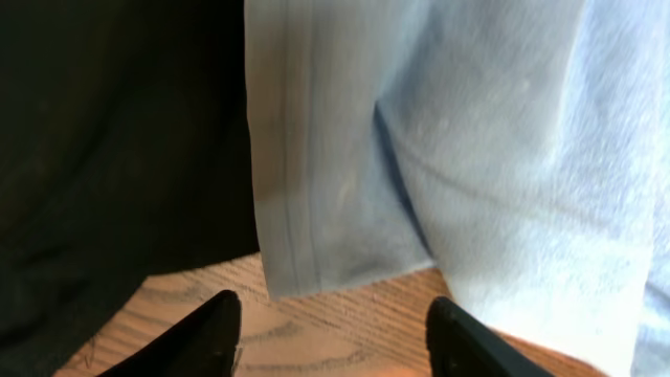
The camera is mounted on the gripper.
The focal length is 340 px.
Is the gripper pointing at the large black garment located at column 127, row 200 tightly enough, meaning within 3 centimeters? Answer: no
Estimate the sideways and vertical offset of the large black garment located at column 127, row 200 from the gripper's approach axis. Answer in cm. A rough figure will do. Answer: 7 centimeters to the left, 2 centimeters up
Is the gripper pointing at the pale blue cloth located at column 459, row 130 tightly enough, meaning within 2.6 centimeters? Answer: no
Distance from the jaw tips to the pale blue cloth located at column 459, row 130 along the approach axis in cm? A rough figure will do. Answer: ~2 centimeters
